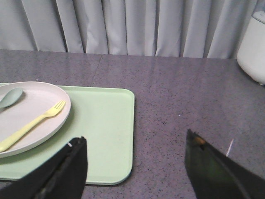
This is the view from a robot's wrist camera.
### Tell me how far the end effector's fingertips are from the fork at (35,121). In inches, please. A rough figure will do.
around 15 in

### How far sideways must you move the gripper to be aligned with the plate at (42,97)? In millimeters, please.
left 222 mm

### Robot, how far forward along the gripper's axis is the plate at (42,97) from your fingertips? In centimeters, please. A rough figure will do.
around 36 cm

